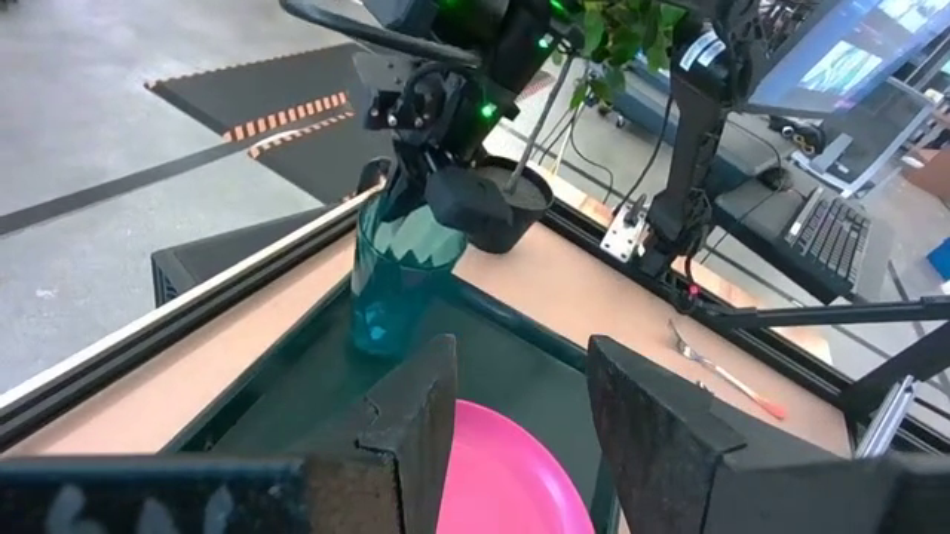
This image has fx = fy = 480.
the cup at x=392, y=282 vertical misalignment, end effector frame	10 cm down
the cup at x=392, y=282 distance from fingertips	33 cm
